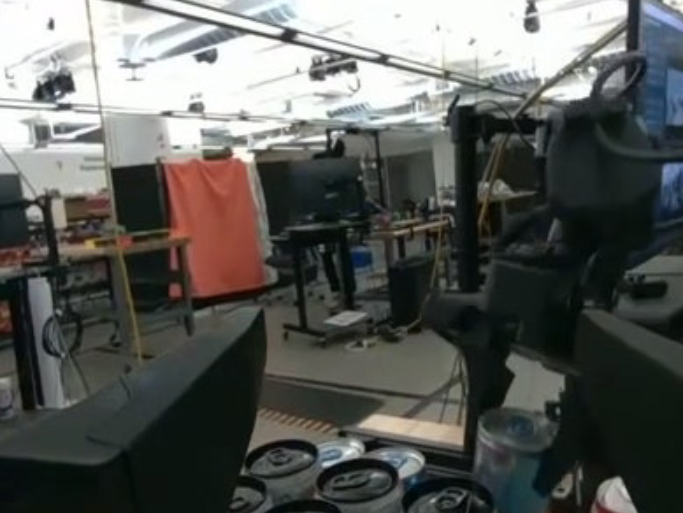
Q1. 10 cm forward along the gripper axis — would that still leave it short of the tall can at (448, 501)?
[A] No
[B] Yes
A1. B

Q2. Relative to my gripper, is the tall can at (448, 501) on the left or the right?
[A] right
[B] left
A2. A

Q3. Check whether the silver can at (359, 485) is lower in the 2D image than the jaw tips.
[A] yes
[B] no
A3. A

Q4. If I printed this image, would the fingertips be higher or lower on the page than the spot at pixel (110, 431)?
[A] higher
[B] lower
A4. A

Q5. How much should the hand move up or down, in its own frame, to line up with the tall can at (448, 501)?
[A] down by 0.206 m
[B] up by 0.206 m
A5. A

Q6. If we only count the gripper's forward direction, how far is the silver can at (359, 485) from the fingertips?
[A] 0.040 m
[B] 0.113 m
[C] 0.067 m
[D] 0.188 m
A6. D

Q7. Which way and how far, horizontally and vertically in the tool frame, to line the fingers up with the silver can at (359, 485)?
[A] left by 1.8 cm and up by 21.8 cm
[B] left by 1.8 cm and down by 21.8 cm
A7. B

